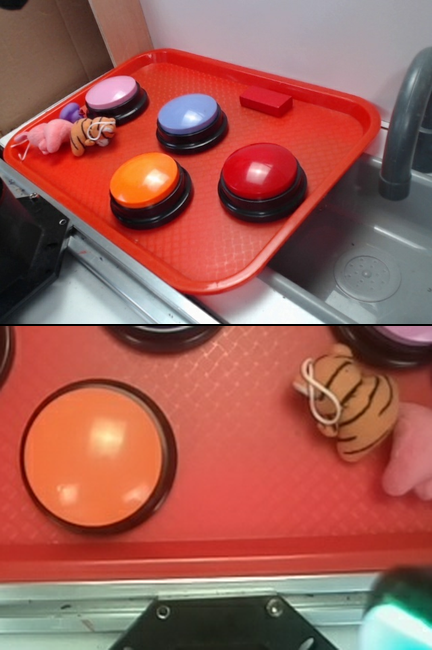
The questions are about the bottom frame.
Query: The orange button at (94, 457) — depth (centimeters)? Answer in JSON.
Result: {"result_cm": 24.7}
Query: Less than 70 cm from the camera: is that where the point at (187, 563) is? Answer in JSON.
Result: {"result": true}
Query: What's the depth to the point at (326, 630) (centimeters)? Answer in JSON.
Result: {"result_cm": 29.1}
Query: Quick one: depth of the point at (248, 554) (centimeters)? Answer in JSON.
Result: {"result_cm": 27.8}
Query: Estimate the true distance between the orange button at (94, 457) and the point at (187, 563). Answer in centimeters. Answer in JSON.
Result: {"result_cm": 7.7}
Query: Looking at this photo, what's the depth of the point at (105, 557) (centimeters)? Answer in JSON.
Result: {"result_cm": 27.1}
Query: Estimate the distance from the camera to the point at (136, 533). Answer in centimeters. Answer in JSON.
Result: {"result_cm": 28.2}
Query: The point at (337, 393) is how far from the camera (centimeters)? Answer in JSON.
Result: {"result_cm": 26.7}
